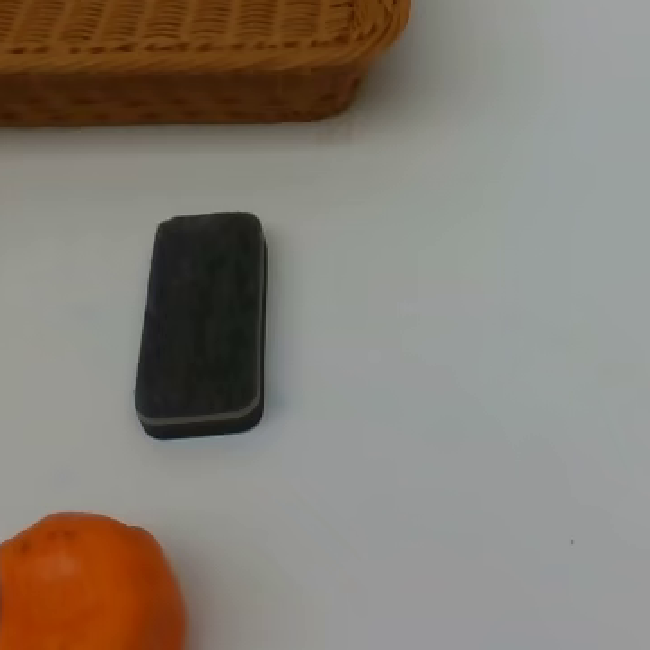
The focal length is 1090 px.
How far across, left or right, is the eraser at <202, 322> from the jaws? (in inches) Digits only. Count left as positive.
2.5
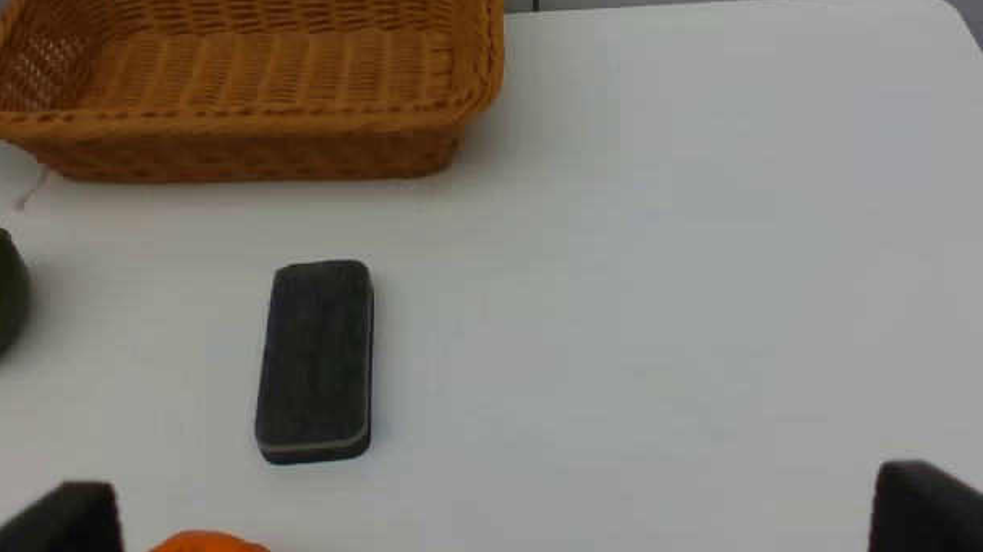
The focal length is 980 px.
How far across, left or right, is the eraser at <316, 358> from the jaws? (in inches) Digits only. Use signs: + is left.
2.5
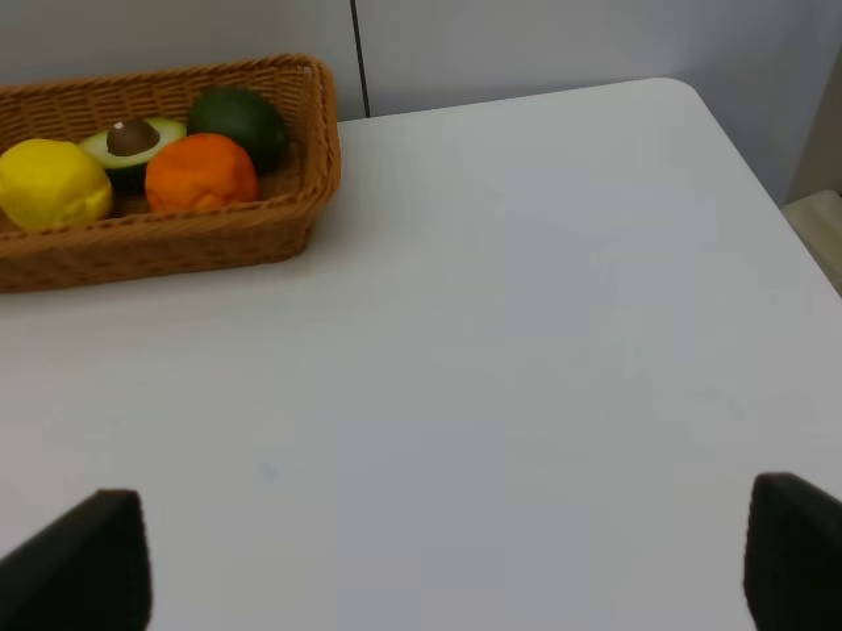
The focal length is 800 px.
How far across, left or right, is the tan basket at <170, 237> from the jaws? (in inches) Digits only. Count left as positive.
5.7
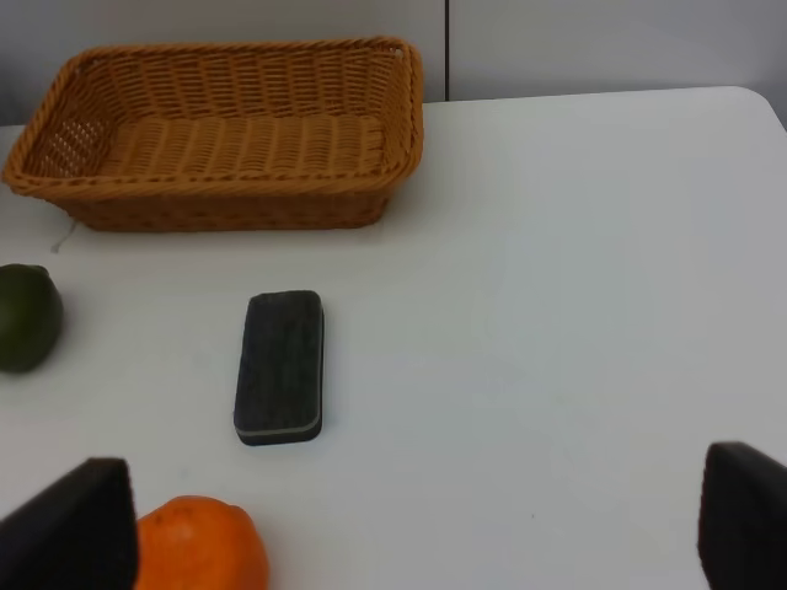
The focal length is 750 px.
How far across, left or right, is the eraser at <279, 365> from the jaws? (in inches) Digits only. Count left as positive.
2.5
